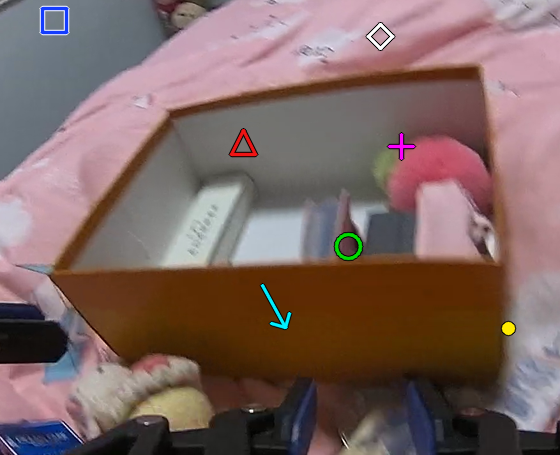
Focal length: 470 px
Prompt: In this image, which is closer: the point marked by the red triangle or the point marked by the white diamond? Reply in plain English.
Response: Closer: the point marked by the red triangle

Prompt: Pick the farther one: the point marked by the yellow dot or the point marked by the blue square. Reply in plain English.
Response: The point marked by the blue square lies farther out.

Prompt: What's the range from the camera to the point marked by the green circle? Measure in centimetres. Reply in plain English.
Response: The point marked by the green circle sits about 28.1 centimetres away.

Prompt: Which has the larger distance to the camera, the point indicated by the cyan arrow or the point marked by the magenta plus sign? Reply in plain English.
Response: The point marked by the magenta plus sign is further.

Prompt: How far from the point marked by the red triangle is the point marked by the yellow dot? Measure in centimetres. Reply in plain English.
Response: They're about 30.2 centimetres apart.

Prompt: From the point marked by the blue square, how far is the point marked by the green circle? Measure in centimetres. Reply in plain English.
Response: Roughly 193.5 centimetres.

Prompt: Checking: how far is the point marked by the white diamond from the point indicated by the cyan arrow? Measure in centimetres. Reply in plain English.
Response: It comes to 52.4 centimetres.

